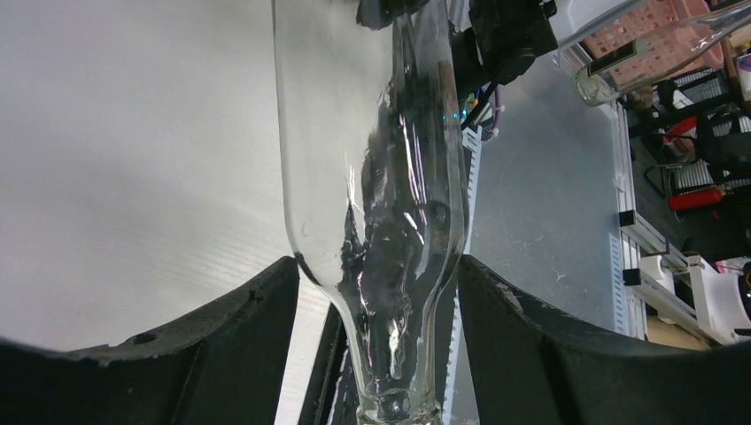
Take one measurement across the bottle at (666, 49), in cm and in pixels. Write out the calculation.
Physical size ≈ 8.7 cm
Opposite edges: (656, 29), (677, 71)
Apparent size = √((677 − 656)² + (71 − 29)²) = 47 px
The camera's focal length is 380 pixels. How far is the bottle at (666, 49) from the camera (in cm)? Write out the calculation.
Depth = focal length × physical size ÷ apparent size = 380 × 8.7 ÷ 47 = 70.3 cm
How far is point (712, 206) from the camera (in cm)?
345.6
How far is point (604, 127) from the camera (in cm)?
77.0
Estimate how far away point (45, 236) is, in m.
0.22
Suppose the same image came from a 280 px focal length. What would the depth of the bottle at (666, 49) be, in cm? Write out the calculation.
Depth = focal length × physical size ÷ apparent size = 280 × 8.7 ÷ 47 = 51.8 cm
